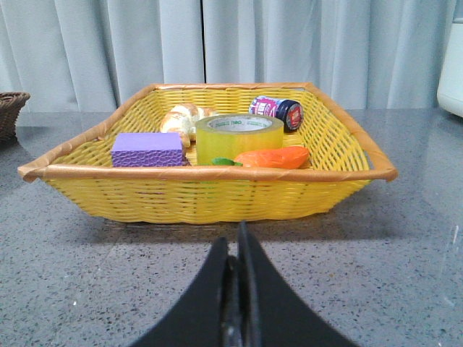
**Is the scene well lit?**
Yes, the scene is bright and easy to see.

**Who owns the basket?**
Can't tell from the photo.

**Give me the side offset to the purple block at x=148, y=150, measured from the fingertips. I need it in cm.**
Approximately 7.5 centimeters to the left.

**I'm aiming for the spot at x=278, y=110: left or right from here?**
My answer: right.

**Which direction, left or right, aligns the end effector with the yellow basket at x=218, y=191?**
Left, no doubt.

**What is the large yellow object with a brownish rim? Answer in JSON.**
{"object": "basket"}

